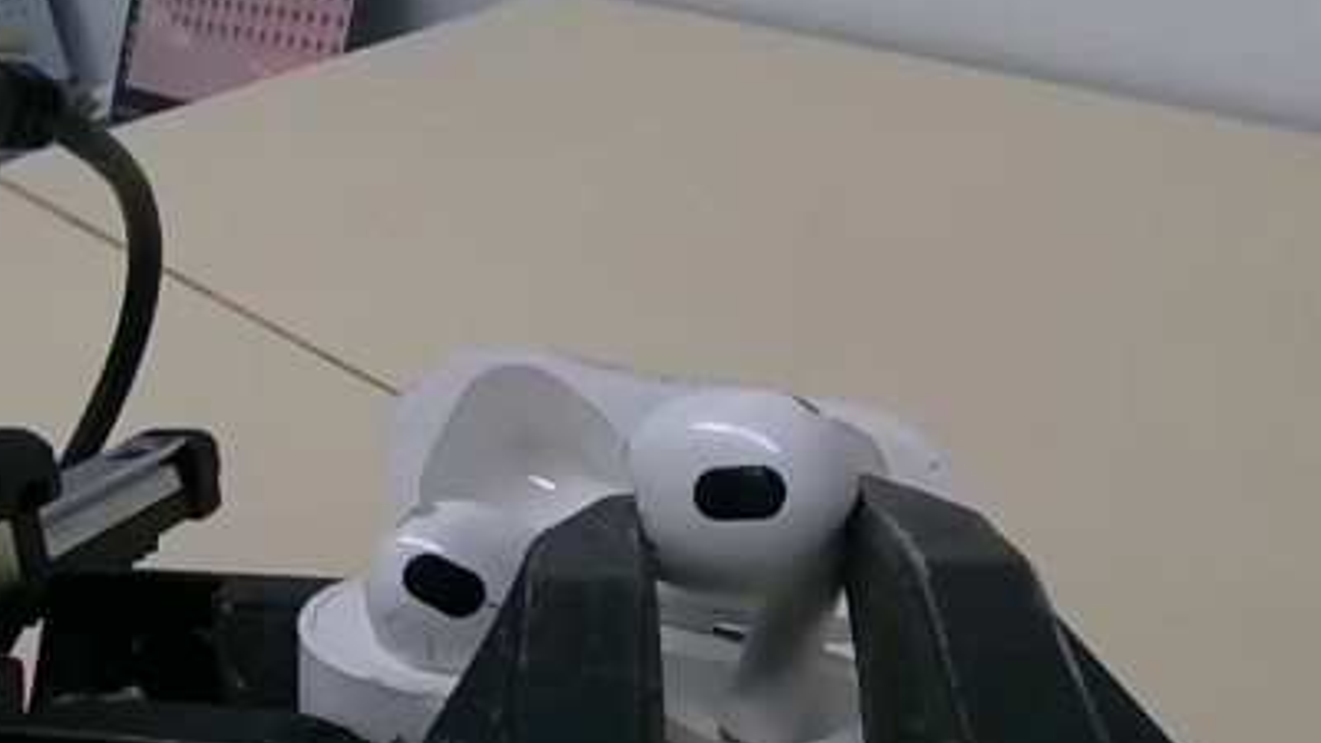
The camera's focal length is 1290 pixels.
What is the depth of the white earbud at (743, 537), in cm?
10.0
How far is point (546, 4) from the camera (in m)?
0.866
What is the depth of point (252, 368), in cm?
47.6
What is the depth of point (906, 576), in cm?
8.0
